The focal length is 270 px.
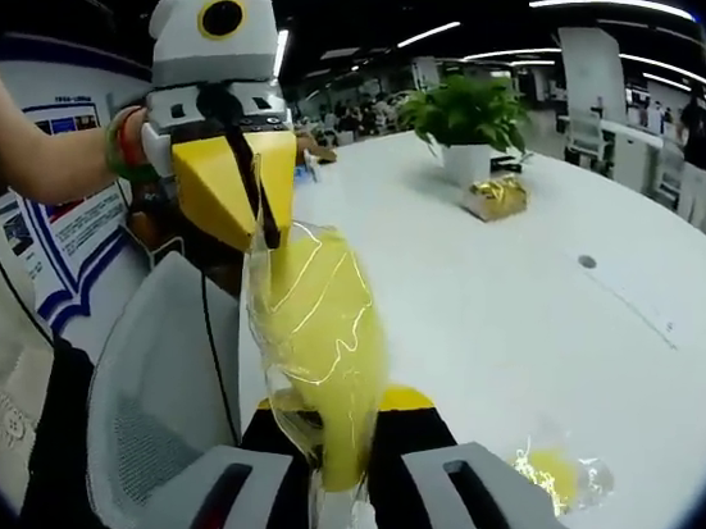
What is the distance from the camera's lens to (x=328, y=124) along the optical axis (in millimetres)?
5181

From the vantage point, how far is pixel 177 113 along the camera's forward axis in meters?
0.09

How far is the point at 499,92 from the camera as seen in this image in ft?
1.77

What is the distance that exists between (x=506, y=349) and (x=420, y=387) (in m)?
0.12

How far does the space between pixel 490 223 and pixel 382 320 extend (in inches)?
13.47

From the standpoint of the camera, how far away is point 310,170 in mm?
1199

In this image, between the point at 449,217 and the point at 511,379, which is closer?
the point at 511,379

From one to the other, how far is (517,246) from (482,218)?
123 mm

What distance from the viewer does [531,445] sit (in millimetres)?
180

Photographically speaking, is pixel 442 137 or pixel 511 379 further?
pixel 442 137

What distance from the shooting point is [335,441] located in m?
0.07

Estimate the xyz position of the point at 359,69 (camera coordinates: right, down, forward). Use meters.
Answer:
(0.160, -4.116, 4.649)

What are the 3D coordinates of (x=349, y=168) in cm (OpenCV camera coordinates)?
(-1.6, -44.1, 118.8)

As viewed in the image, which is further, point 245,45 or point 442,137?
point 442,137

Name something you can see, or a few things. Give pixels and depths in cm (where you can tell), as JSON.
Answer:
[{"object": "big white round table", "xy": [499, 306], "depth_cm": 34.6}, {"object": "soft yellow silicone block", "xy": [319, 346]}]

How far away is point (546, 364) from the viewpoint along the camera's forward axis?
24.7 cm

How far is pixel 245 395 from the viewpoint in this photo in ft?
1.04

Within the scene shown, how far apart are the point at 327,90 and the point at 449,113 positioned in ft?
17.87
